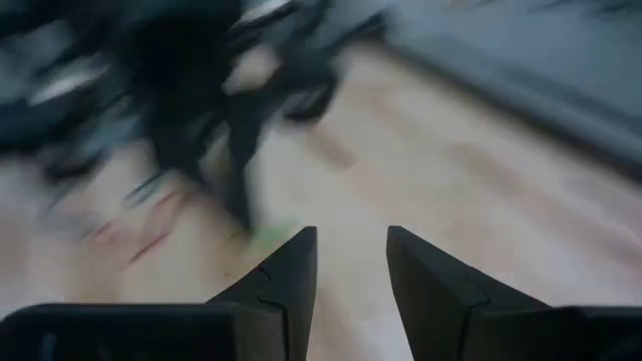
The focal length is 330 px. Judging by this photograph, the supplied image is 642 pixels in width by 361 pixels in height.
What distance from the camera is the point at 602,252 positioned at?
0.983ft

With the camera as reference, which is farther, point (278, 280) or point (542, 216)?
point (542, 216)

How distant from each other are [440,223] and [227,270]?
8.84 inches

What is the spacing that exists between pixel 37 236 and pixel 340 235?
1.194 ft

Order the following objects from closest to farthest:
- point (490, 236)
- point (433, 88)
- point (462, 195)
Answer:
point (490, 236)
point (462, 195)
point (433, 88)

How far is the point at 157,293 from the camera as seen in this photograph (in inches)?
12.71

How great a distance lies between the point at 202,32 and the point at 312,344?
248mm

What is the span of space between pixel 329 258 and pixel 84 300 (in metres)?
0.251

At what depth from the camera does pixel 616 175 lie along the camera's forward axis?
1.148 ft

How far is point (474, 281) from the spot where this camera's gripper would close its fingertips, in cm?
4.6

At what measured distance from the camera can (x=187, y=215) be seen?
38.3 cm

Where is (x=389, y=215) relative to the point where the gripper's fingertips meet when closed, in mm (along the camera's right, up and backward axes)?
(62, -17, -243)

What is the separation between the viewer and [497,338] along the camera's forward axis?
51 mm

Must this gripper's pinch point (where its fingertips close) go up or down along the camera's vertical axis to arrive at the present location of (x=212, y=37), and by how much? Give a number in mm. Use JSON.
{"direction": "up", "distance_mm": 97}

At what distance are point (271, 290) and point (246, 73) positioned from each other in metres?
0.557

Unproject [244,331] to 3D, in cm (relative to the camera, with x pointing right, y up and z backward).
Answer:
(-0.9, -1.7, -3.7)

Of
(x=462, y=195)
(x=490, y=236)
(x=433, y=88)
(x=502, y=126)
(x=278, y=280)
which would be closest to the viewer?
(x=278, y=280)

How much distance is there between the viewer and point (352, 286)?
1.004ft

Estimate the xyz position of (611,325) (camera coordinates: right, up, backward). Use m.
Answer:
(0.032, -0.016, -0.036)

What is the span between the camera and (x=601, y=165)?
0.360 m

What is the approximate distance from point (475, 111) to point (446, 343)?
43.8 centimetres

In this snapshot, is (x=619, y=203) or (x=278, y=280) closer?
(x=278, y=280)

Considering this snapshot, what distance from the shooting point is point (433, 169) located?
0.385 metres

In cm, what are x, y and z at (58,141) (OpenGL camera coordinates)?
(-13.6, 2.1, -16.7)

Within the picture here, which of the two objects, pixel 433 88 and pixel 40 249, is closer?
pixel 40 249

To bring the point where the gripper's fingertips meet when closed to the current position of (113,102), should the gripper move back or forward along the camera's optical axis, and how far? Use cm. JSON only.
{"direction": "forward", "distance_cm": 5.7}

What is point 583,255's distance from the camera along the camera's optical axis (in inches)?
11.80
